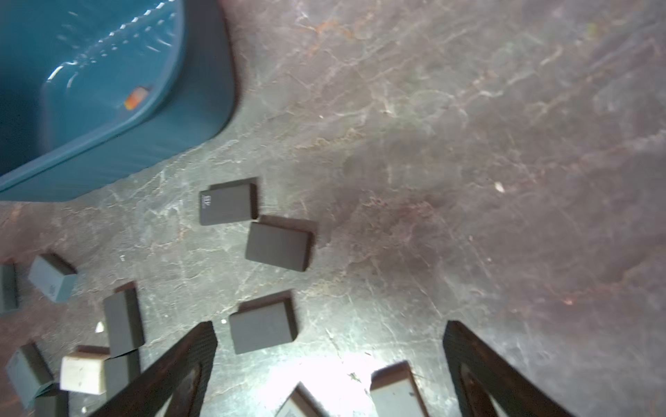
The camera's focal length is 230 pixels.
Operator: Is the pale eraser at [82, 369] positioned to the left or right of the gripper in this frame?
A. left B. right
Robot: A. left
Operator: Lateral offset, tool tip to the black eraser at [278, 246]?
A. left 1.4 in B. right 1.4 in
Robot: A. left 1.4 in
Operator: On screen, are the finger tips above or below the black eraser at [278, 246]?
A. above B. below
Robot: B. below
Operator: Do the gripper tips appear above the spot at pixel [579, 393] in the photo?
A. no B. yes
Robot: B. yes
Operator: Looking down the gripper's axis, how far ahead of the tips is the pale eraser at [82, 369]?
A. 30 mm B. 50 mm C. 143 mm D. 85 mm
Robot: B. 50 mm
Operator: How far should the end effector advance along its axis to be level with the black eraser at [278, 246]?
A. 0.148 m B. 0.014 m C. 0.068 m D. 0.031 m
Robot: C. 0.068 m
